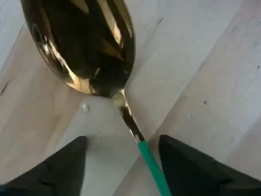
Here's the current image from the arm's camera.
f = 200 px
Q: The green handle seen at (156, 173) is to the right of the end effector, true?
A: yes
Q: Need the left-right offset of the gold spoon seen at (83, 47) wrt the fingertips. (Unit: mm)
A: left 20 millimetres
